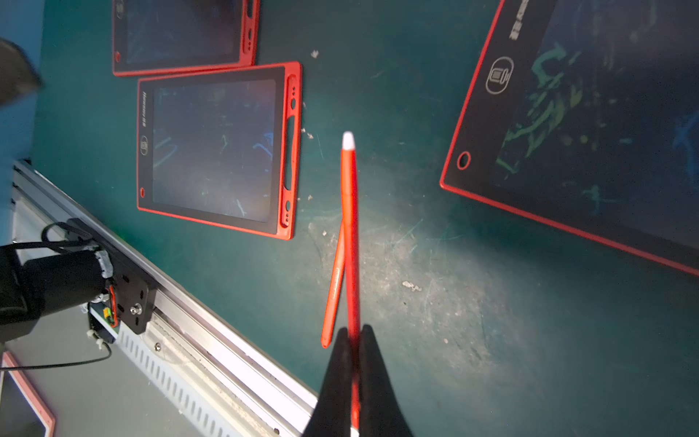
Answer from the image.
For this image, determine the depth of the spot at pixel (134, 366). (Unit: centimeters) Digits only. 32.1
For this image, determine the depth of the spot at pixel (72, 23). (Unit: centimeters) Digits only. 34.4
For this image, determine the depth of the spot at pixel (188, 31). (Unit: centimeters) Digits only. 25.9
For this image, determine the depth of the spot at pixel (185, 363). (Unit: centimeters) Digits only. 28.2
